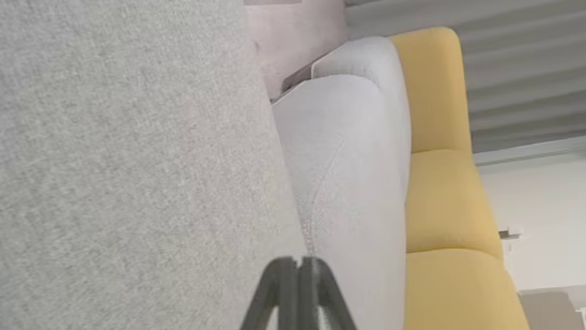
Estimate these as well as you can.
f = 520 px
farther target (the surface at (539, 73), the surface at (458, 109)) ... The surface at (539, 73)
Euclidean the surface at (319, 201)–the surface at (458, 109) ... 7.8 feet
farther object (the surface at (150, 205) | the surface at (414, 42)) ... The surface at (414, 42)
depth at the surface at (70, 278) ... 0.5 feet
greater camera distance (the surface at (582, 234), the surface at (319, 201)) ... The surface at (582, 234)
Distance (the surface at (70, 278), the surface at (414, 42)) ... 9.4 feet
